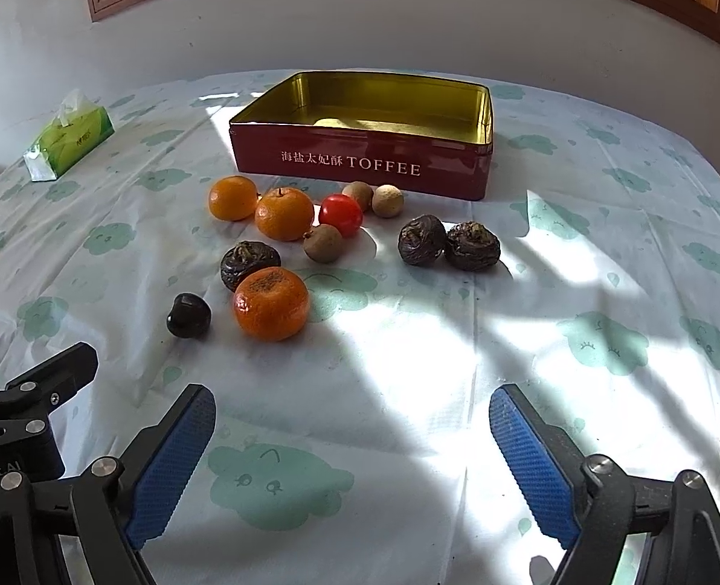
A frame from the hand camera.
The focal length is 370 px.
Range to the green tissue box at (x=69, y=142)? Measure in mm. About 377 mm
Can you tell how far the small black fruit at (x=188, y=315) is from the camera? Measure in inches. About 7.7 in
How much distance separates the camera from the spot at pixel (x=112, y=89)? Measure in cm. About 77.8 cm
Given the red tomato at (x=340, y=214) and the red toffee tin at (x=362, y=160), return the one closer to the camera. The red tomato
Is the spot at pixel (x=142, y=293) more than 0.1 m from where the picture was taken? Yes
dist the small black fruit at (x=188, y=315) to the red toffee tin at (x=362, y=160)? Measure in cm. About 18.2 cm
